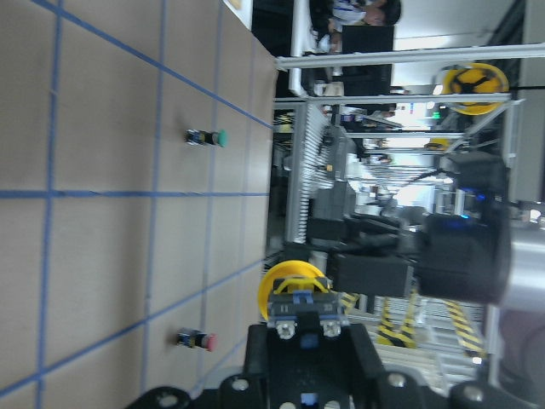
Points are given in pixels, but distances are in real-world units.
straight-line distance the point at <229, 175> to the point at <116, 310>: 51.6 cm
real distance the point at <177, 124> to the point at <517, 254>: 66.7 cm
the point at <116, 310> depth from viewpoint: 64.4 cm
